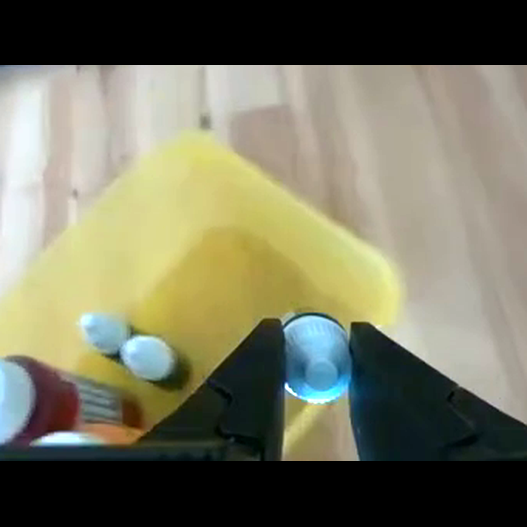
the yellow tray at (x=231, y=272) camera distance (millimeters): 264
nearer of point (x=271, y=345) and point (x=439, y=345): point (x=271, y=345)
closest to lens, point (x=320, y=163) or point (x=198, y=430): point (x=198, y=430)
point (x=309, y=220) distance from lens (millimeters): 268
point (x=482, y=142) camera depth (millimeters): 267
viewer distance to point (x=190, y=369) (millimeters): 247
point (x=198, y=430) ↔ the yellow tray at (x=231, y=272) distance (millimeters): 204
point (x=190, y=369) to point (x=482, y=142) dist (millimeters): 195
